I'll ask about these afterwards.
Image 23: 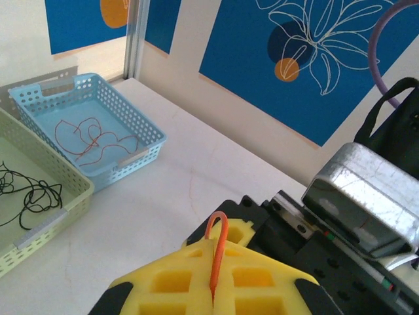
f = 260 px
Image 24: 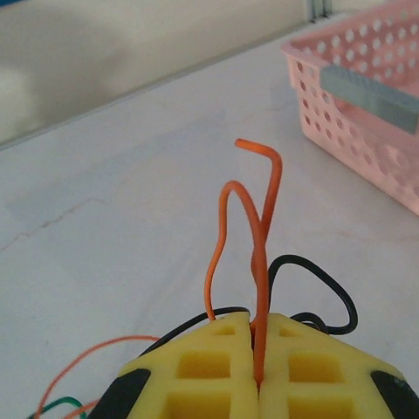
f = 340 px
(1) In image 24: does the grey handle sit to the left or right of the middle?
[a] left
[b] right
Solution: [b]
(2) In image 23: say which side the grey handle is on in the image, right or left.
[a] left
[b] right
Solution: [a]
